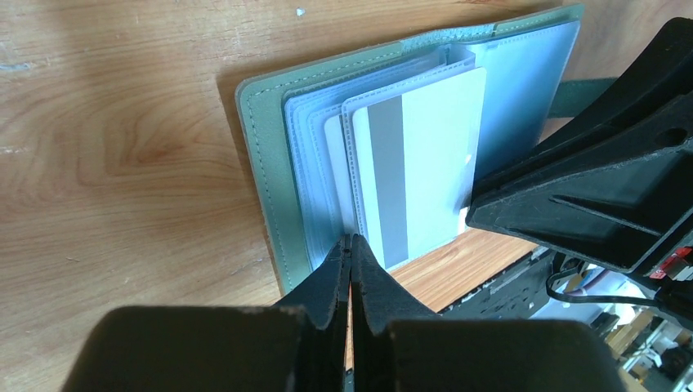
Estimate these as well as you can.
The spot at pixel (x=423, y=59) appears at a camera distance of 12.4 centimetres.
The image puts the spot at pixel (x=376, y=221) at a depth of 14.6 centimetres.
The estimated depth of the spot at pixel (x=71, y=294) from the camera is 10.3 centimetres.
The camera sees the spot at pixel (x=268, y=73) at a depth of 10.3 centimetres.
The straight-line distance between the spot at pixel (x=423, y=59) and the spot at pixel (x=376, y=221) is 6.4 centimetres.
Measured point to point, the spot at pixel (x=417, y=325) and the spot at pixel (x=71, y=294) are 11.5 centimetres apart.
The depth of the spot at pixel (x=417, y=325) is 3.2 centimetres.
The z-distance from the camera to the spot at pixel (x=33, y=43) is 7.4 centimetres.
